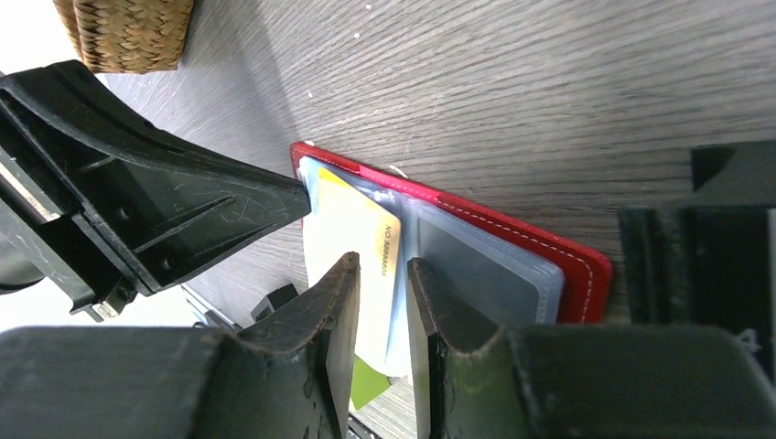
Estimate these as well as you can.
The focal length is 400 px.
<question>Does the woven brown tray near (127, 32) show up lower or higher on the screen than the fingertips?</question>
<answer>higher</answer>
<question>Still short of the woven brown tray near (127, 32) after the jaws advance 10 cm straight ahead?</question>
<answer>yep</answer>
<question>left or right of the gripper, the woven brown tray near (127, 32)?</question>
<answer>left</answer>
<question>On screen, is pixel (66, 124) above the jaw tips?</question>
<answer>yep</answer>
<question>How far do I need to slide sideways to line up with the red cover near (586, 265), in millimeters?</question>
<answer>right 54 mm</answer>
